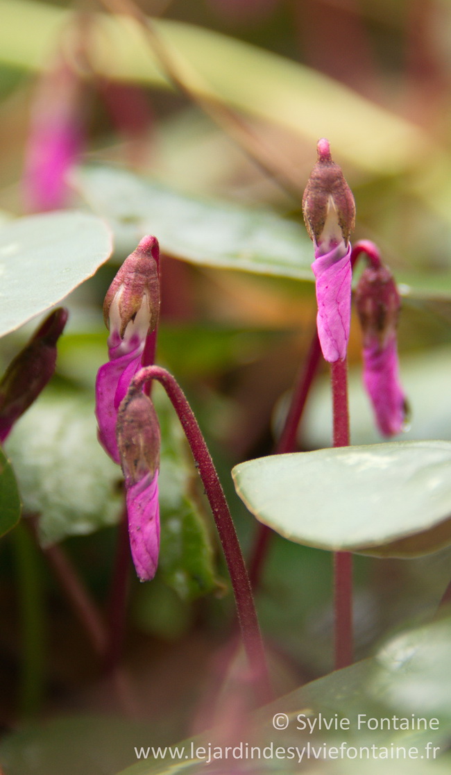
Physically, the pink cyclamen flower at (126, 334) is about 1.6 cm in length.
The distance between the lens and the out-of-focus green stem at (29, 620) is 11.3 cm.
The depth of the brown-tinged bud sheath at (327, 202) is 8.7 cm.
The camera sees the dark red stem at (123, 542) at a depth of 10.4 cm.
